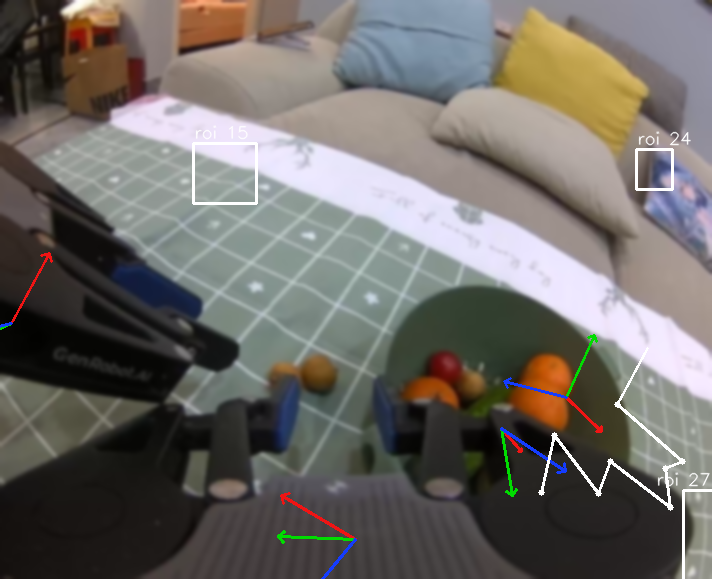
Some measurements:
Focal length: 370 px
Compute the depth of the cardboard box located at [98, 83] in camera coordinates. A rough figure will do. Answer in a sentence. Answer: The camera is 1.26 meters from the cardboard box located at [98, 83].
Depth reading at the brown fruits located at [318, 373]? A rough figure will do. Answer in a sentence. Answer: The brown fruits located at [318, 373] sit about 0.26 meters away.
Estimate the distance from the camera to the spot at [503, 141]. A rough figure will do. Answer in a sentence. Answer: It's 0.60 meters away.
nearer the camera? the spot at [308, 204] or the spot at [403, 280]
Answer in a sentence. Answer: The spot at [403, 280] is the nearer one.
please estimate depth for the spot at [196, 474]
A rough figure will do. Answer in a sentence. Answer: That's 0.19 meters.
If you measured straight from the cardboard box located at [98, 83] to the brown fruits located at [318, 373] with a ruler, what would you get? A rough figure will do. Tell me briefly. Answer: Roughly 1.93 meters.
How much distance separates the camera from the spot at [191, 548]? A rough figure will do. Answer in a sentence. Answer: It's about 0.04 meters away.
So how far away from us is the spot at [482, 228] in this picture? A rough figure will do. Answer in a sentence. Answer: I'd say 0.49 meters.
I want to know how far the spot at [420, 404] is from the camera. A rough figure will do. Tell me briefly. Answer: 0.10 meters or so.
